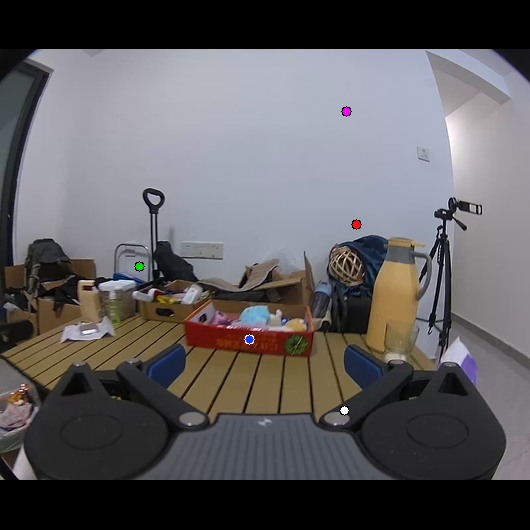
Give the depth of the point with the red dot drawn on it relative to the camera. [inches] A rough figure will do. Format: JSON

{"value_in": 49}

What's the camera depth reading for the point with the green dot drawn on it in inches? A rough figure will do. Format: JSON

{"value_in": 56}

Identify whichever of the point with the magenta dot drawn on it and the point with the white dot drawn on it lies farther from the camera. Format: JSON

{"value": "point with the magenta dot drawn on it"}

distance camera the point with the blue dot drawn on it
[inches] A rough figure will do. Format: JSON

{"value_in": 24}

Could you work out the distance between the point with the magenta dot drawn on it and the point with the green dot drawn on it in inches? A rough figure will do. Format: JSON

{"value_in": 62}

